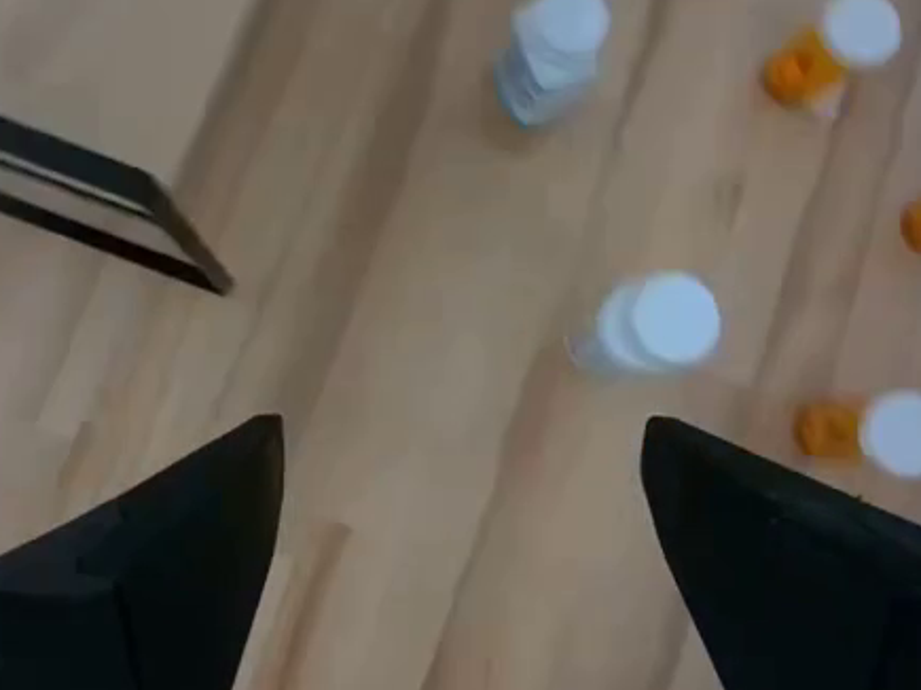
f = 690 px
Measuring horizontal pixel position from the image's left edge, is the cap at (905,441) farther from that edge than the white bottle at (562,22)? yes
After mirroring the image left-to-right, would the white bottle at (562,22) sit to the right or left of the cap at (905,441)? right
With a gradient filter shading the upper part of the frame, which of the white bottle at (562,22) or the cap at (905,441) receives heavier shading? the white bottle
